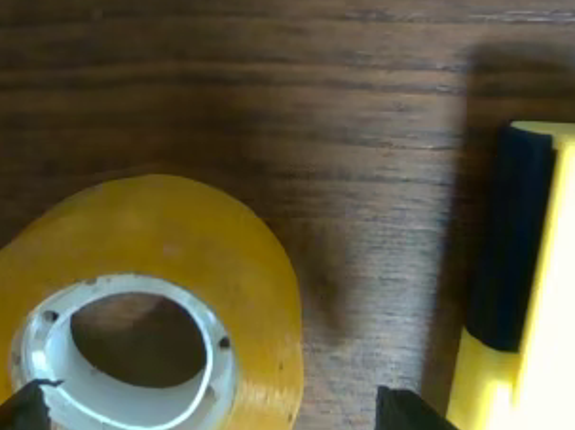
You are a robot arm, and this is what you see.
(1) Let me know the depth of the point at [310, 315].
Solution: approx. 111 millimeters
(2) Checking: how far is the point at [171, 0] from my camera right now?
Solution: approx. 93 millimeters
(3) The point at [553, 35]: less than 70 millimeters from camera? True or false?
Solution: false
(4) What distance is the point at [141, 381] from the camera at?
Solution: approx. 116 millimeters
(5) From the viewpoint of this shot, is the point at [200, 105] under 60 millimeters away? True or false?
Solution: false
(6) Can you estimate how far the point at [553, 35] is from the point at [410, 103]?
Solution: approx. 23 millimeters
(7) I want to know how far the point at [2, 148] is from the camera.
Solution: approx. 101 millimeters
